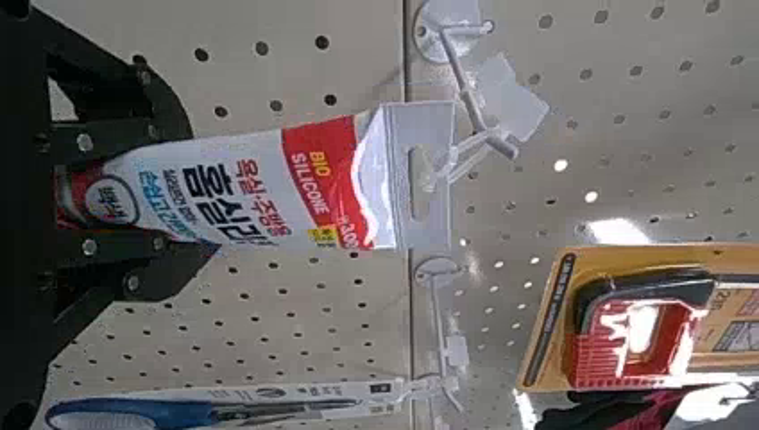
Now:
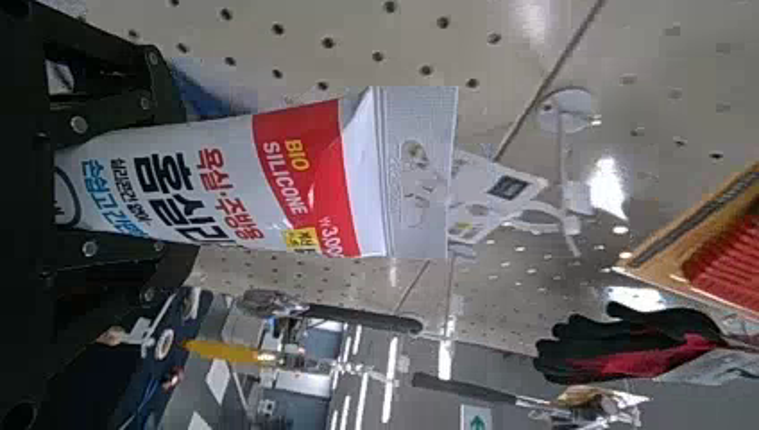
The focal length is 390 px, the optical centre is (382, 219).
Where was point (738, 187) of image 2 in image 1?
[551, 317]
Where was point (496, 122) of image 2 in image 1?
[393, 295]
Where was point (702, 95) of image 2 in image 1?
[524, 231]
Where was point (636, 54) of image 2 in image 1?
[457, 228]
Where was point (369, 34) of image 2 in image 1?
[269, 282]
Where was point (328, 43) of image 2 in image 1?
[245, 295]
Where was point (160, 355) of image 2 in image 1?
out of view
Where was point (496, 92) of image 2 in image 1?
[379, 280]
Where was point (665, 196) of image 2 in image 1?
hidden
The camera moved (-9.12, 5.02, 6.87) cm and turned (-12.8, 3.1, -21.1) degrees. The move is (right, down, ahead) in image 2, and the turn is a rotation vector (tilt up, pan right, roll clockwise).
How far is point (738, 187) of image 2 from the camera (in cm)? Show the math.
Match in image 1: (551, 317)
Lens distortion: small
Without the rotation = (551, 317) rotated by (12.8, -3.1, 21.1) degrees = (492, 275)
Shift in x = 492 - 738 = -246 px
Pixels from centre = 492 - 382 = 110 px
Depth = (focal length * move right - pixels from centre * move ahead) / shift = (390 * (-9.12) - 110 * 6.87) / (-246) = (-3556.8 - 755.7) / (-246) = -4312.5 / (-246) = 17.5 cm
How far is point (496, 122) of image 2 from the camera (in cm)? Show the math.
Match in image 1: (393, 295)
Lens distortion: small
Without the rotation = (393, 295) rotated by (12.8, -3.1, 21.1) degrees = (360, 204)
Shift in x = 360 - 496 = -136 px
Pixels from centre = 360 - 382 = -22 px
Depth = (focal length * move right - pixels from centre * move ahead) / shift = (390 * (-9.12) - (-22) * 6.87) / (-136) = (-3556.8 - (-151.14)) / (-136) = -3405.66 / (-136) = 25.0 cm
